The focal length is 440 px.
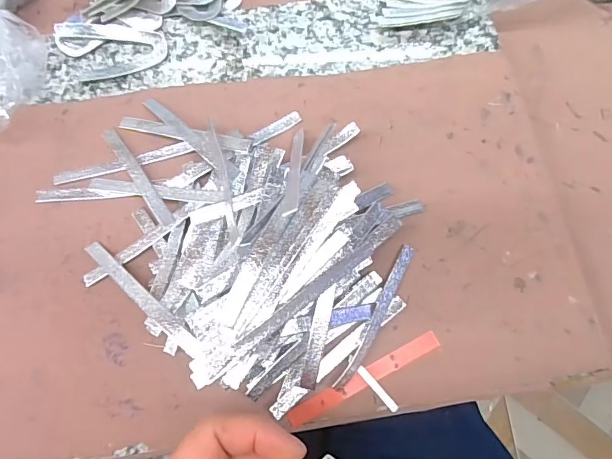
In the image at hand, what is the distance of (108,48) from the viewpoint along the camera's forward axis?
1.042 ft

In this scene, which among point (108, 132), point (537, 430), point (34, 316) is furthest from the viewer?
point (537, 430)

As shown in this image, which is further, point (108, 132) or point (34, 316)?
point (108, 132)

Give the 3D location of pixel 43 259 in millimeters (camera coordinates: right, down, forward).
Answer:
(-169, 20, 274)

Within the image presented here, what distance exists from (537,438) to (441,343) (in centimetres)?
86.8

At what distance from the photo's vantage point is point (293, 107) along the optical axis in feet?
1.023

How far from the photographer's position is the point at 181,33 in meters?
0.324

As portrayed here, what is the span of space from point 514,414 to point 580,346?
808 millimetres

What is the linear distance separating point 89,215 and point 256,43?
0.172 m

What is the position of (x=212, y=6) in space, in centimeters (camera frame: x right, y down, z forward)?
(-7.1, -16.9, 32.7)

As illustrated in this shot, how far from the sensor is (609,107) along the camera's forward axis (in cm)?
35.0

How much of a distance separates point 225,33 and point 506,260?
0.256m

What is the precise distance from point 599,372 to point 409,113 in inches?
7.96

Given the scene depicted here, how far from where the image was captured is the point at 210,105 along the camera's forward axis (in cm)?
30.8

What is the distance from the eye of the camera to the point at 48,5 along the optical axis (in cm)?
35.6

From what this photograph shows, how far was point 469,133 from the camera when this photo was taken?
30.9cm

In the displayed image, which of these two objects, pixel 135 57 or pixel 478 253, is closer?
pixel 478 253

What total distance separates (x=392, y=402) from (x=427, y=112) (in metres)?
0.195

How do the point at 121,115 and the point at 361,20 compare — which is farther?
the point at 361,20

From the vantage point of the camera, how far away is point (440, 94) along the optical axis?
31.7 centimetres

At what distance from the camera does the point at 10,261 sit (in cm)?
27.4

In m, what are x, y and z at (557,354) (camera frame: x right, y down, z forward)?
(0.153, 0.076, 0.272)

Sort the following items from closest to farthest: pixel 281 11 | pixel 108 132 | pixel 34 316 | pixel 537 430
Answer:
pixel 34 316, pixel 108 132, pixel 281 11, pixel 537 430
